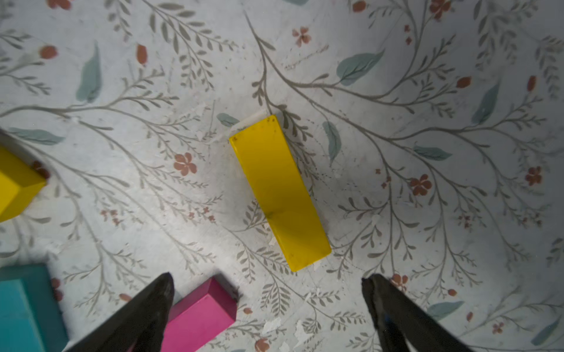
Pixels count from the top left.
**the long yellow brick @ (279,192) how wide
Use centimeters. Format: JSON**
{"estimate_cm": 2.9}

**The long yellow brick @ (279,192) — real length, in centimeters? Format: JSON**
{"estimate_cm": 8.9}

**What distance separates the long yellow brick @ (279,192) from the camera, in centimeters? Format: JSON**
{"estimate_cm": 11.8}

